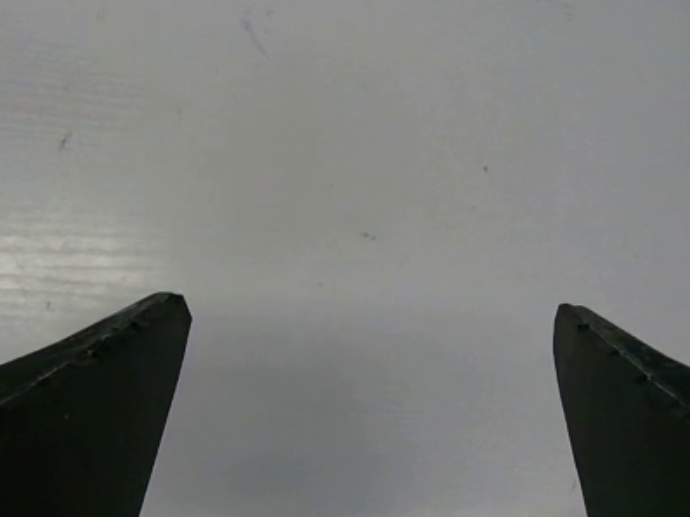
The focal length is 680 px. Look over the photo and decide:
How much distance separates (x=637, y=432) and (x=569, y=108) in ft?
1.034

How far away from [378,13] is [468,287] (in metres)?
0.148

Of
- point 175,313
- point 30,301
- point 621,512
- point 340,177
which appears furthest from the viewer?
point 340,177

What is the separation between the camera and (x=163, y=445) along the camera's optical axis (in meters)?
0.300

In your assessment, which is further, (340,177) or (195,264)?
(340,177)

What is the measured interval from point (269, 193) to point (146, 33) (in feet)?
0.294

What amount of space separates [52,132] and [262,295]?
0.371 feet

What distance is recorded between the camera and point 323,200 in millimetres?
330

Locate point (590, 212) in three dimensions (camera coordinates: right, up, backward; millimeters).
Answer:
(140, 26, -378)

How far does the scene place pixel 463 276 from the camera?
35.0cm

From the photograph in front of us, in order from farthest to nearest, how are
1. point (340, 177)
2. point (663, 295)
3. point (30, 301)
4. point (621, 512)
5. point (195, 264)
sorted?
point (663, 295) > point (340, 177) > point (195, 264) > point (30, 301) > point (621, 512)

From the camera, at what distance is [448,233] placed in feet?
1.146

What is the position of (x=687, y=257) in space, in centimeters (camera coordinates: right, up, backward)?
(20.8, 0.0, -39.9)

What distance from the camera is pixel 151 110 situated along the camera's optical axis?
307 mm

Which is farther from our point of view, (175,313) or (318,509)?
(318,509)

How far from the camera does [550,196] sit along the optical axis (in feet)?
1.216

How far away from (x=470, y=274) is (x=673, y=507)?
26.9 cm

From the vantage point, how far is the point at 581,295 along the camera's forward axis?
37.2 centimetres

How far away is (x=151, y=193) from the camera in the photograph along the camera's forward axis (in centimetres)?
30.5

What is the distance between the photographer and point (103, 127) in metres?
0.300

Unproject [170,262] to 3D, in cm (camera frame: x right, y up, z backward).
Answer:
(-7.6, -0.2, -30.5)

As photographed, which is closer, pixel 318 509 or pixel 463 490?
pixel 318 509

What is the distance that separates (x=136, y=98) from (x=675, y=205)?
1.016 ft
